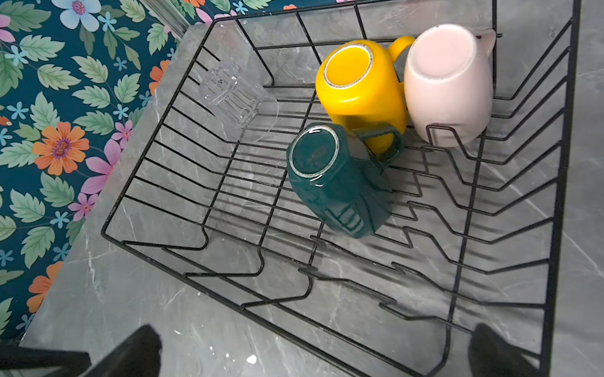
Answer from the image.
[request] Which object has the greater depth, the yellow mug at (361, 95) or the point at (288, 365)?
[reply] the point at (288, 365)
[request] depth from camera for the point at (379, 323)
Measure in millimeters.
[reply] approx. 326 millimeters
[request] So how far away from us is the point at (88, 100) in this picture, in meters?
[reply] approx. 0.682 meters
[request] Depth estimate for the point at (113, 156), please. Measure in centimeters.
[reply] approx. 74.5 centimeters
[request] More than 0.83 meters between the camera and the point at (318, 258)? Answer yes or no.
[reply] no
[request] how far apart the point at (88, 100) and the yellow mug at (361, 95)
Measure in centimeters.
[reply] approx. 66.4 centimeters
